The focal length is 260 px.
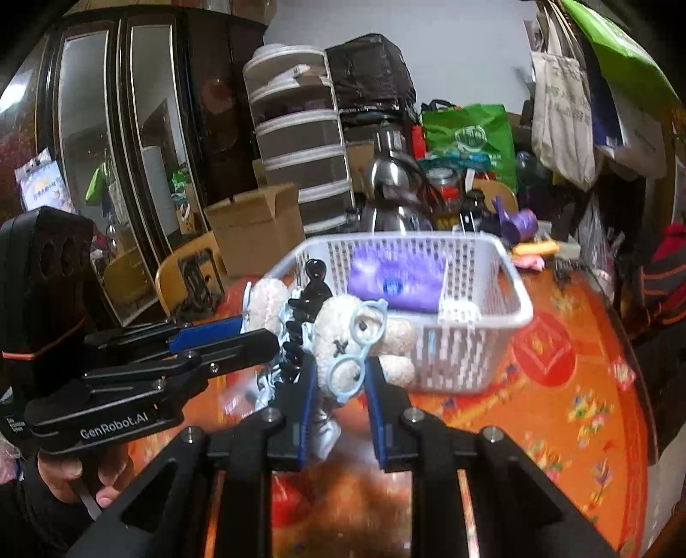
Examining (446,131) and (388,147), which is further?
(446,131)

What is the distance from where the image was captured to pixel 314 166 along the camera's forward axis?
1.997 ft

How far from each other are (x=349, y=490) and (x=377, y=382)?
0.188 meters

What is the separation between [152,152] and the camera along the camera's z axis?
100.1 cm

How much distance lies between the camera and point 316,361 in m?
0.118

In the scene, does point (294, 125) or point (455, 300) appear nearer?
point (455, 300)

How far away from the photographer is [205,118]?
848 mm

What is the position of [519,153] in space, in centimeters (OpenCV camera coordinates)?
(74.9, -58.8, 78.8)

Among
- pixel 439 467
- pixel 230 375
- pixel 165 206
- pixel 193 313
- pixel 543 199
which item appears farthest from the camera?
pixel 165 206

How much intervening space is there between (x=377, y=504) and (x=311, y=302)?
0.203 meters

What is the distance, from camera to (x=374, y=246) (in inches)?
16.26

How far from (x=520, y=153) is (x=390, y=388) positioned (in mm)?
1183

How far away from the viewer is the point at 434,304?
305mm

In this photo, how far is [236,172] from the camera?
3.793ft

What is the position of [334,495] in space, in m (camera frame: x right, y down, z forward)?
(-0.005, 0.193, 0.201)

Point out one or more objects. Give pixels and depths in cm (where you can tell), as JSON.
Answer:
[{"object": "purple soft pack", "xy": [397, 279], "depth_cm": 32.0}, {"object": "bear", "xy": [347, 331], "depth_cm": 11.8}, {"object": "orange patterned cloth", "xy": [579, 386]}, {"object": "mesh drawer tower", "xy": [300, 142]}, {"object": "basket", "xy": [485, 344], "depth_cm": 21.0}]

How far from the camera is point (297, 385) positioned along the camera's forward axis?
9.6 centimetres

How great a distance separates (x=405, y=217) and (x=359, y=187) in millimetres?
641
